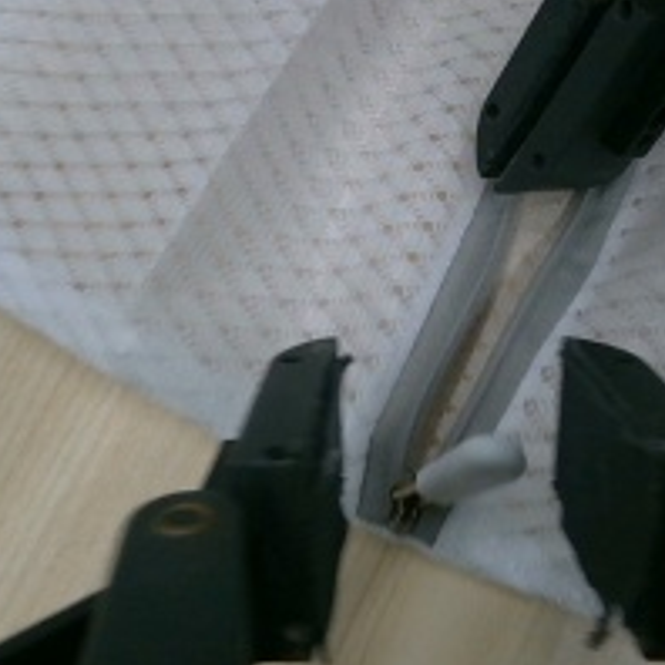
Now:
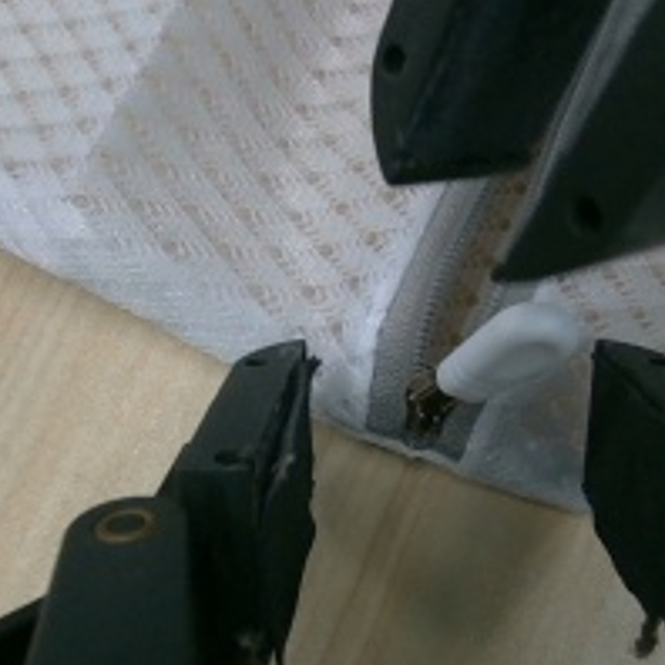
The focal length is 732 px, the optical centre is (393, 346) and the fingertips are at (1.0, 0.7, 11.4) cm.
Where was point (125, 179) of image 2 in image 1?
[172, 303]
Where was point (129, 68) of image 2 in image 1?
[179, 209]
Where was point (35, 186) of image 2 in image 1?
[98, 305]
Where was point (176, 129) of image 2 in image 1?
[214, 260]
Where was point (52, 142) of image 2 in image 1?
[113, 269]
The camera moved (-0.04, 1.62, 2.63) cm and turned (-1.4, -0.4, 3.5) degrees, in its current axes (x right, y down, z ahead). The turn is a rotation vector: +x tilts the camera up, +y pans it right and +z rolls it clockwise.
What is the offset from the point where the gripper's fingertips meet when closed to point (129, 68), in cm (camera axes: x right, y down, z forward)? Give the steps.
Match in image 1: (179, 209)
Lens distortion: small
Without the rotation = (179, 209) rotated by (1.4, 0.4, -3.5) degrees = (175, 204)
Shift in y = 204 − 68 = 136 px
Pixels from centre = 204 − 346 = -142 px
Depth = (focal length × move down − pixels from centre × move ahead) ÷ shift = (732 × 1.62 − (-142) × 2.63) ÷ 136 = (1185.84 − (-373.46)) ÷ 136 = 1559.3 ÷ 136 = 11.5 cm
Right of the camera = (x − centre x) × depth ÷ focal length = (129 − 393) × 11.5 ÷ 732 = -4.1 cm
Down from the camera = (y − centre y) × depth ÷ focal length = (68 − 346) × 11.5 ÷ 732 = -4.4 cm
Offset = (right, down, depth) − fingertips = (-4.1, -4.4, 11.5) − (1.0, 0.7, 11.4) = (-5.1, -5.1, 0.1) cm
Between the fingers? no
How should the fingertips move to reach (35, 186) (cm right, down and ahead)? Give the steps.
Match in image 1: (98, 305)
Lens distortion: small
Without the rotation = (98, 305) rotated by (1.4, 0.4, -3.5) degrees = (101, 305)
Shift in y = 305 − 186 = 119 px
Pixels from centre = 305 − 346 = -41 px
Depth = (focal length × move down − pixels from centre × move ahead) ÷ shift = (732 × 1.62 − (-41) × 2.63) ÷ 119 = (1185.84 − (-107.83)) ÷ 119 = 1293.67 ÷ 119 = 10.9 cm
Right of the camera = (x − centre x) × depth ÷ focal length = (35 − 393) × 10.9 ÷ 732 = -5.3 cm
Down from the camera = (y − centre y) × depth ÷ focal length = (186 − 346) × 10.9 ÷ 732 = -2.4 cm
Offset = (right, down, depth) − fingertips = (-5.3, -2.4, 10.9) − (1.0, 0.7, 11.4) = (-6.3, -3.1, -0.5) cm
Between the fingers? no
